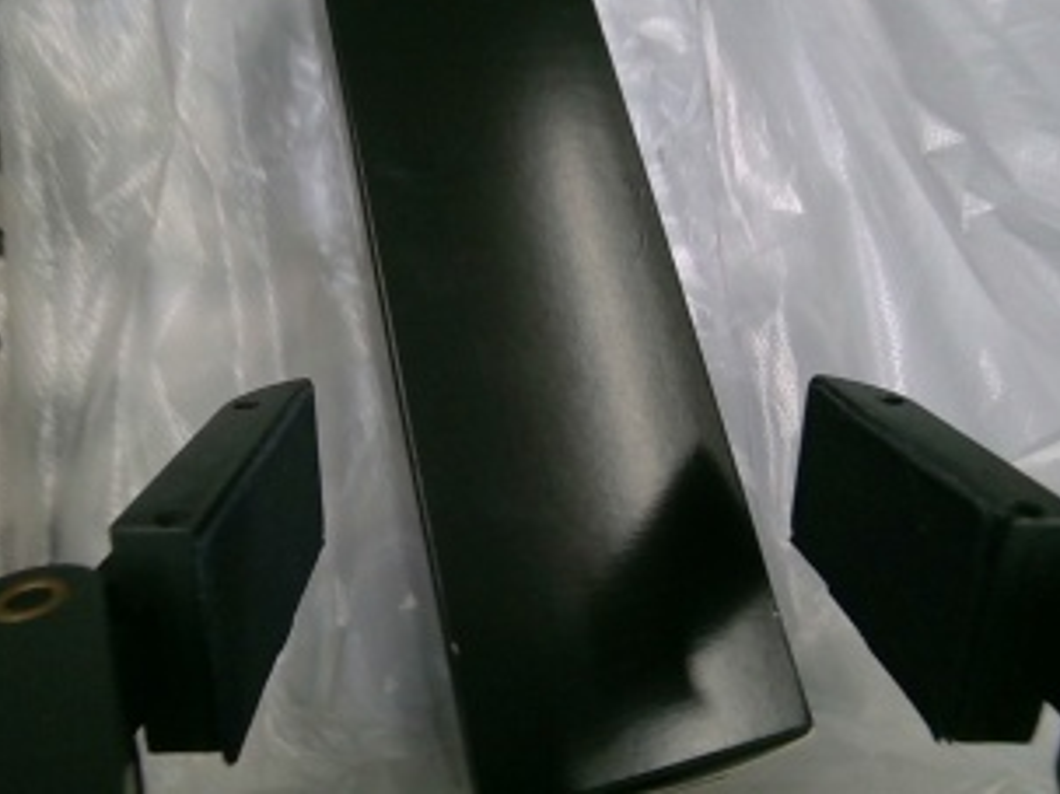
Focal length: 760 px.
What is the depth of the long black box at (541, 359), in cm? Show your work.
Physical span ≈ 4.7 cm
Opposite edges: (401, 389), (692, 327)
Span in the image = √((692 − 401)² + (389 − 327)²) = 298 px
Depth = focal length × physical span / span in the image = 760 × 4.7 / 298 = 12.0 cm
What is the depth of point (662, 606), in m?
0.108
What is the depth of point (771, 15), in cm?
19.9
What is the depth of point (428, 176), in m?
0.122
